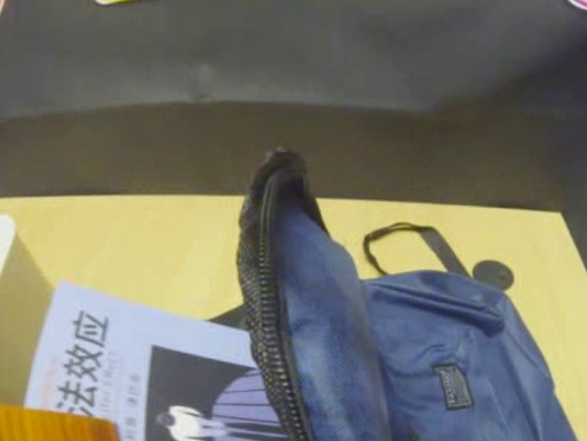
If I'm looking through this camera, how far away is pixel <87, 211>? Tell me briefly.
Maybe 59.7 centimeters.
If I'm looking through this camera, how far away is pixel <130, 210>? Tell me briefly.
Maybe 58.9 centimeters.
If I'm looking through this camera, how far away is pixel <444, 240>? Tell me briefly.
Maybe 50.1 centimeters.
